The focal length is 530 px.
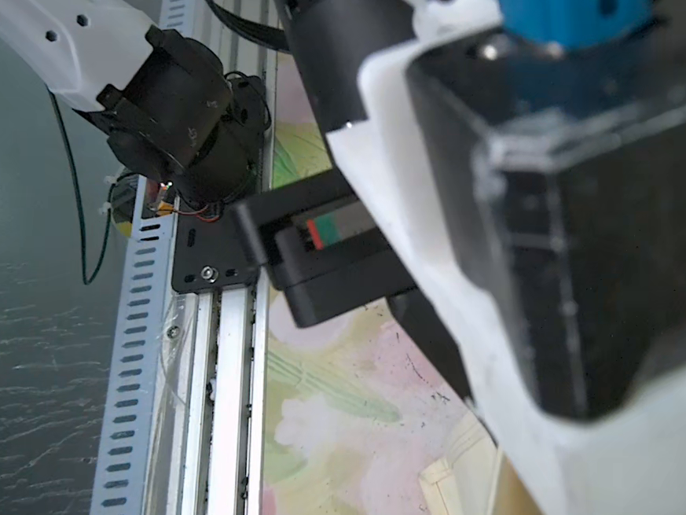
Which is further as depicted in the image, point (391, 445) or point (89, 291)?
point (89, 291)

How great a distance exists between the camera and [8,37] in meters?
0.353

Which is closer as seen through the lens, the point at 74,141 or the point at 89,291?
the point at 89,291

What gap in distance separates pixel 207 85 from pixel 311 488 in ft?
0.917

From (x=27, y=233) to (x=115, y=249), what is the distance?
3.63 inches

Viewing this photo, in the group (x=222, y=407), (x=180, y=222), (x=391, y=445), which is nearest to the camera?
(x=391, y=445)

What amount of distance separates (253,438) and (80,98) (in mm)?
245

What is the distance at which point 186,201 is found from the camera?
0.495 meters

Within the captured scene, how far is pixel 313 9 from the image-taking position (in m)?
0.128

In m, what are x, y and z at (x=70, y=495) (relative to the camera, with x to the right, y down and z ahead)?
(-0.194, 0.165, 0.456)

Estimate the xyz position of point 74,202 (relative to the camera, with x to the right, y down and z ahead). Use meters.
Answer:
(-0.237, -0.048, 0.558)

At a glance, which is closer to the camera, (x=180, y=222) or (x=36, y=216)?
(x=180, y=222)

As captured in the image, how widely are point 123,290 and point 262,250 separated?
423 millimetres

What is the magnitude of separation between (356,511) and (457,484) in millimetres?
75

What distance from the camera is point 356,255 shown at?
4.58 inches

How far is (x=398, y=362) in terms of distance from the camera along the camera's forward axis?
410 mm

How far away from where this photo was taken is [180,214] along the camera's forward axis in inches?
19.84

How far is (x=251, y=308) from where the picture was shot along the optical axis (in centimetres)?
47.2

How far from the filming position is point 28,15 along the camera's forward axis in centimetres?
34.4

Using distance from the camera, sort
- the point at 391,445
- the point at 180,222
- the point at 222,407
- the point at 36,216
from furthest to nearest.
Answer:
the point at 36,216 > the point at 180,222 > the point at 222,407 > the point at 391,445

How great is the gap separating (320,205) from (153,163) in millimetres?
325

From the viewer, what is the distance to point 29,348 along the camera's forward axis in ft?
1.686

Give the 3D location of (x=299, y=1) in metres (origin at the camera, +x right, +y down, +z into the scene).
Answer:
(-0.009, -0.057, 0.131)
